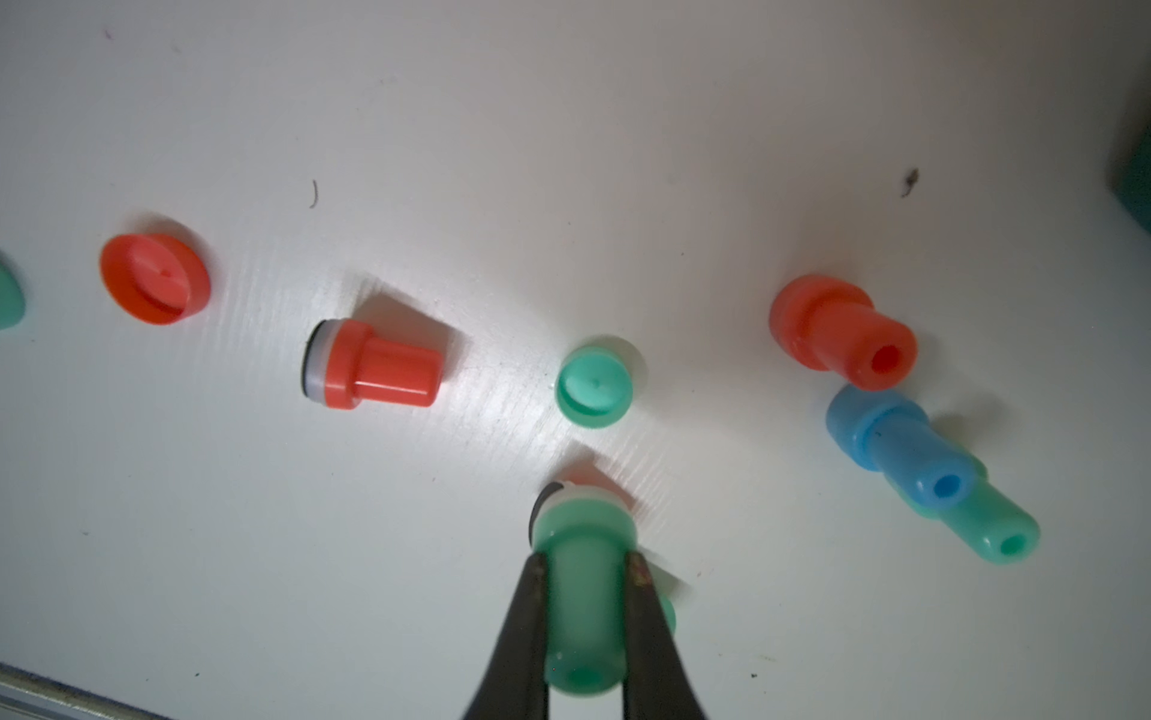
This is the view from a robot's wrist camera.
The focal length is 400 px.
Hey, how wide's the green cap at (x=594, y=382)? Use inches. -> 1.0 inches.
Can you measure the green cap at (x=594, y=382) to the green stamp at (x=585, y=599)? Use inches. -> 2.8 inches.
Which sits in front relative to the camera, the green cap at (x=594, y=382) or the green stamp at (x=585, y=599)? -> The green stamp.
